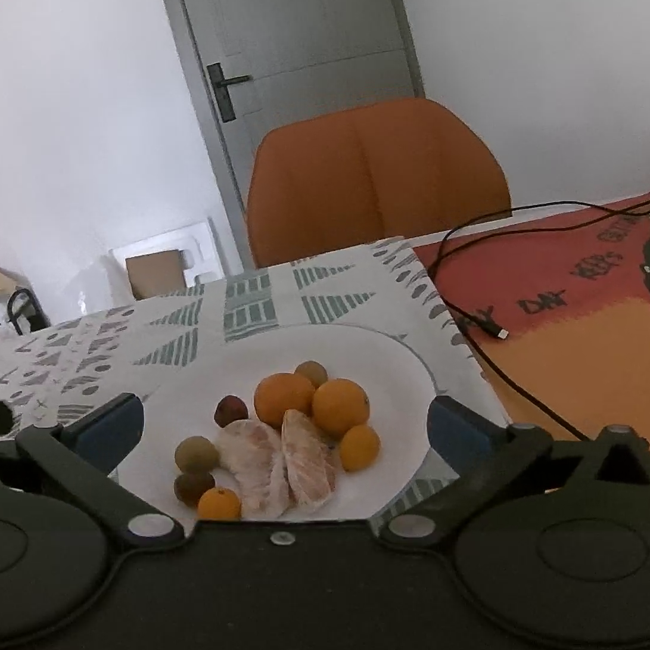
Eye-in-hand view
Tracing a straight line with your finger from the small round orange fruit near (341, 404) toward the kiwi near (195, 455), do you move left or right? left
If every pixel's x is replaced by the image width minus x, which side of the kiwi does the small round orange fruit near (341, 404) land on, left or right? left
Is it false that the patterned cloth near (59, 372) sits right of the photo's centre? yes
